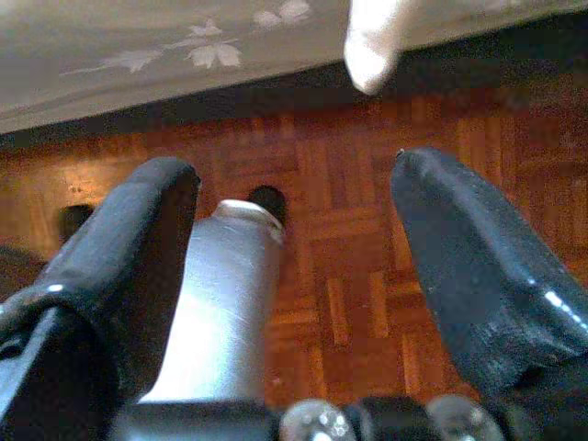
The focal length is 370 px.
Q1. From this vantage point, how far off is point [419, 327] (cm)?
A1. 70.9

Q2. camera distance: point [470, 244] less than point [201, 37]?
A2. Yes

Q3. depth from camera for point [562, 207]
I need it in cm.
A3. 68.6

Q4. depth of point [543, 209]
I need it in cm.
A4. 68.8

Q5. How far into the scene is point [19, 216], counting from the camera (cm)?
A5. 68.1

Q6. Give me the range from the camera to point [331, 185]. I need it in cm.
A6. 66.3

